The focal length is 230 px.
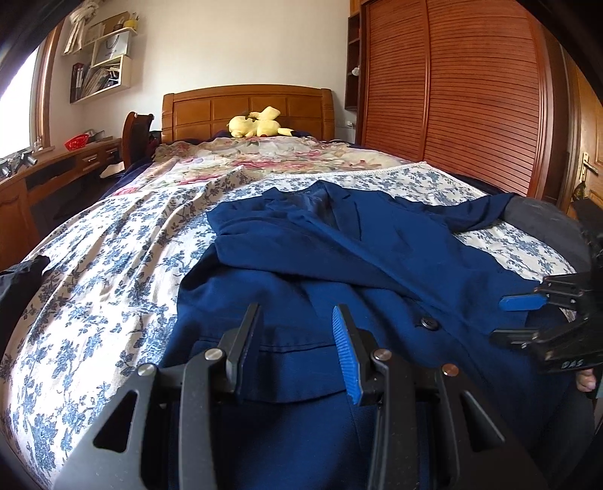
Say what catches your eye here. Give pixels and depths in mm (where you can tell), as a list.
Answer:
- floral sheet (98, 287)
- wooden headboard (248, 107): 1545 mm
- slatted wardrobe doors (471, 94)
- yellow plush toy (256, 126): 1480 mm
- wooden desk (57, 166)

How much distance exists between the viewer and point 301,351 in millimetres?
162

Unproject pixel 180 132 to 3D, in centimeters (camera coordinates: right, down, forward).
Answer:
(-92.5, -91.5, 145.4)

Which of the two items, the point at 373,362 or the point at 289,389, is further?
the point at 289,389

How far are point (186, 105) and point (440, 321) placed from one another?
6.532ft

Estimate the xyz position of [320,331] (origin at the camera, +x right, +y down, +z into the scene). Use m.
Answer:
(0.017, 0.065, 0.180)

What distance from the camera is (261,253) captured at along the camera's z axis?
26.6 centimetres

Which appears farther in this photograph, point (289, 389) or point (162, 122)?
point (162, 122)

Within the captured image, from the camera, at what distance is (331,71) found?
161.8 centimetres

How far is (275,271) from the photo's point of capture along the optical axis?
0.823ft

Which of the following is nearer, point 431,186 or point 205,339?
point 205,339

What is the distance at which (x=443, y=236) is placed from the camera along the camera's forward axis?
0.343 meters

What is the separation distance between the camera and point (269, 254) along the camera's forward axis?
0.869 feet

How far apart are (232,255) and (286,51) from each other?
2063 millimetres

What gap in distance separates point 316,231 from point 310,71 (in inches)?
77.40

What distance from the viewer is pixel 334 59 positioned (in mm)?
1557

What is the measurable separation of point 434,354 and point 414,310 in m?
0.058

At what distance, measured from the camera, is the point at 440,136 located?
903mm
